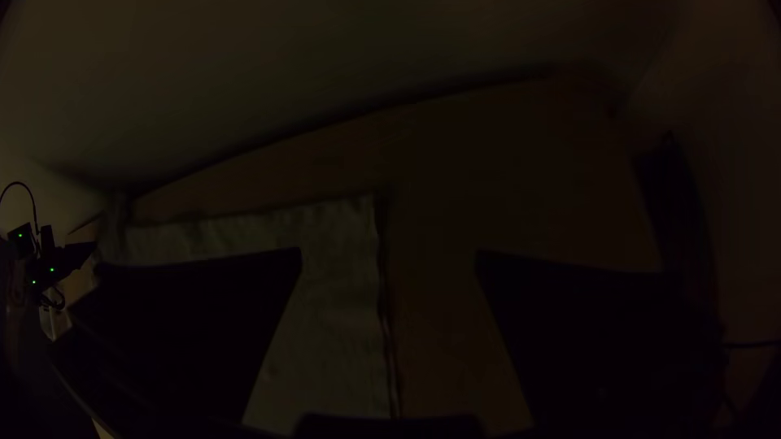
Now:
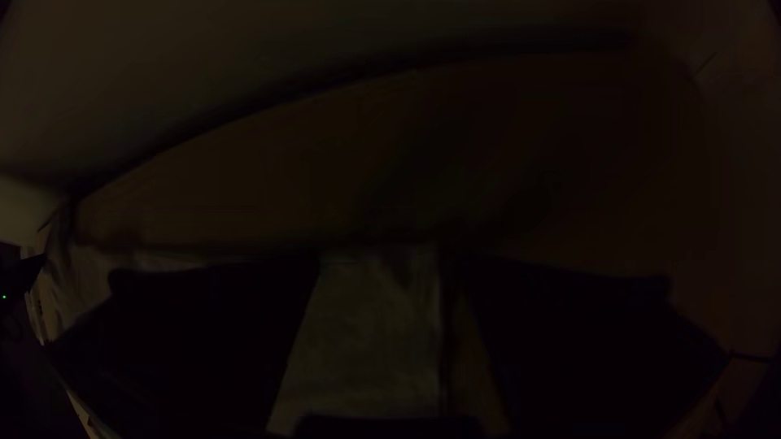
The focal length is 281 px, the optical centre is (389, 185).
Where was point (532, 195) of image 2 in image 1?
[426, 172]
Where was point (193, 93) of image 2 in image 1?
[247, 127]
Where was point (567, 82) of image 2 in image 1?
[455, 113]
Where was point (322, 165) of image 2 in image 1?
[324, 164]
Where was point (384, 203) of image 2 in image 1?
[353, 179]
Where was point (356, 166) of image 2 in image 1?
[341, 163]
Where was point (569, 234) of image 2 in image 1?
[449, 191]
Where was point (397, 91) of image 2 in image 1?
[361, 127]
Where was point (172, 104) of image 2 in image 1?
[231, 133]
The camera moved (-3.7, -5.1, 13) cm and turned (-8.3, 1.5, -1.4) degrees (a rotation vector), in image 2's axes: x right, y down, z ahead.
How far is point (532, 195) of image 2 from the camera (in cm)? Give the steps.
Same point in image 1: (426, 172)
Lens distortion: too large to triangulate
Depth by eye ≈ 11.4 cm
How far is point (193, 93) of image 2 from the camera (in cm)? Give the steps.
Same point in image 1: (247, 127)
Lens distortion: too large to triangulate
Depth by eye ≈ 15.9 cm
